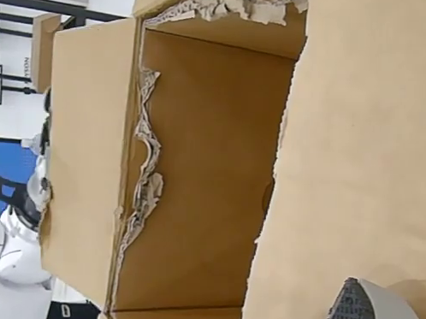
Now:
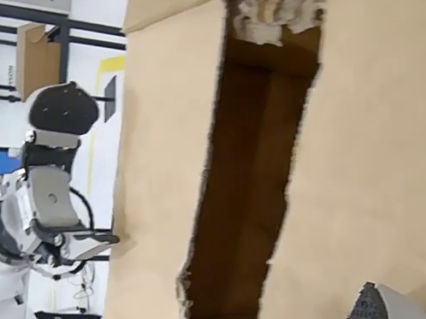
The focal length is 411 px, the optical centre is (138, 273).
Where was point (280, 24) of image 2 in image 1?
[284, 2]
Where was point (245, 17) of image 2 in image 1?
out of view
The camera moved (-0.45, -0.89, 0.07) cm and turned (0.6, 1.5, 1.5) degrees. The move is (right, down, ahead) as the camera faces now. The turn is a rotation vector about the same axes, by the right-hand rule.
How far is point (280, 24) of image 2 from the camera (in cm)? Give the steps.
Match in image 1: (284, 2)
Lens distortion: too large to triangulate
Depth ~ 16.1 cm
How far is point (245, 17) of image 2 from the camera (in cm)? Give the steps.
Match in image 1: out of view, so can't triangulate
Depth ~ 17.1 cm
